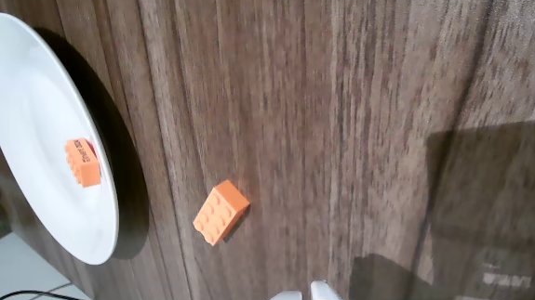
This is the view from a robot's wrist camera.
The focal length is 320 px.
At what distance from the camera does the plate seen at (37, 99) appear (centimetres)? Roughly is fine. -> roughly 27cm
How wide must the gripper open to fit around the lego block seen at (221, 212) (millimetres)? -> roughly 19mm
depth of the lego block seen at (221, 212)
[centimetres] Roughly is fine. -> roughly 16cm
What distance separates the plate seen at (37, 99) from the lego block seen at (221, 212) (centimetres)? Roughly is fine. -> roughly 22cm
